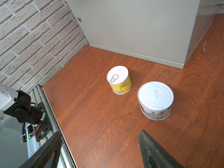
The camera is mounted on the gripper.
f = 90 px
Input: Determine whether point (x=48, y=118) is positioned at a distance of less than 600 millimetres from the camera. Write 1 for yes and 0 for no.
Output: 1
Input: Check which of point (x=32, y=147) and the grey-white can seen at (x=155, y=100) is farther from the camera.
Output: Point (x=32, y=147)
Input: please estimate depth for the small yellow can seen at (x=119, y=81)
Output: 307 millimetres
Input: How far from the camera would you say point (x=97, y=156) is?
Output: 263 millimetres
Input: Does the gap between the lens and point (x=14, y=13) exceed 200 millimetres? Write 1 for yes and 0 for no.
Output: 1
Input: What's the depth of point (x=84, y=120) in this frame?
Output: 337 millimetres
